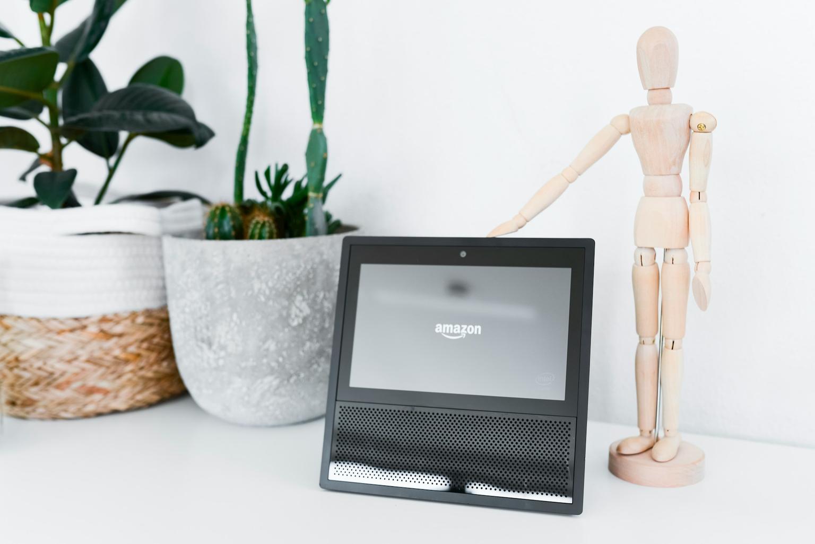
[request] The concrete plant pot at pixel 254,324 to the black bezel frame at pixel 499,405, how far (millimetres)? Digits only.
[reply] 218
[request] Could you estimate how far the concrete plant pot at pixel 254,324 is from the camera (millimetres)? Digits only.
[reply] 826
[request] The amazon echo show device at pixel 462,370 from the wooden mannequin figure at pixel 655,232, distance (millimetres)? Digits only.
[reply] 168
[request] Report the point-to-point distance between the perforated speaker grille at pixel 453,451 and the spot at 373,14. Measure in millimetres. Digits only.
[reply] 418
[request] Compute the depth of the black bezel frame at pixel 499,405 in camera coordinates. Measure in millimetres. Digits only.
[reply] 729
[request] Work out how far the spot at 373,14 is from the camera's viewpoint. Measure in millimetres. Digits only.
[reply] 930
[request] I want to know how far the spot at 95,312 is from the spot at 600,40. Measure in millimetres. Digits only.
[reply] 484
